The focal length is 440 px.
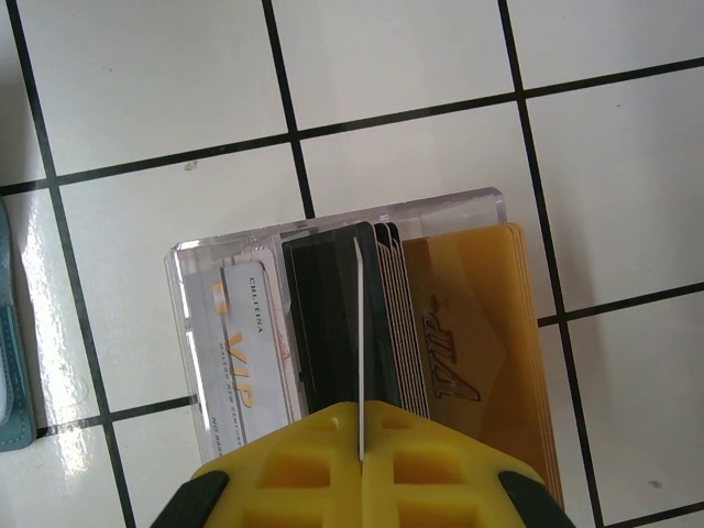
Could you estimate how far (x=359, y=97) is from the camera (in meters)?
0.183

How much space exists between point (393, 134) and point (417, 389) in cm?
11.1

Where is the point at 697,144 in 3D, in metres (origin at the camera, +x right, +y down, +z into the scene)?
(0.156, -0.056, 0.194)

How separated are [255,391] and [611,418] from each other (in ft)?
0.523

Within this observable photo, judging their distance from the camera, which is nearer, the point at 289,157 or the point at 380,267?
the point at 380,267

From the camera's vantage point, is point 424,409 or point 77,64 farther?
point 77,64

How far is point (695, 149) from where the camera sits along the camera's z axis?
0.636ft

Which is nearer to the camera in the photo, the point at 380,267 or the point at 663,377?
the point at 380,267

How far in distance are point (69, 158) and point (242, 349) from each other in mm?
109

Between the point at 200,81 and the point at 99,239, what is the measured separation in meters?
0.077

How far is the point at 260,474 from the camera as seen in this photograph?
0.211 ft

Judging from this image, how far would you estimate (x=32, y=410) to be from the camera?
17.4 cm

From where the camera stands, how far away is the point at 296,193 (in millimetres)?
182

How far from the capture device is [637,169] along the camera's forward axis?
192 mm

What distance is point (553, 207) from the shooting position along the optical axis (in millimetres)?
190

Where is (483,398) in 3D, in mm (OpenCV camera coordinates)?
(39, 39, 129)

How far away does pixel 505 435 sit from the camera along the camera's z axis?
0.126m
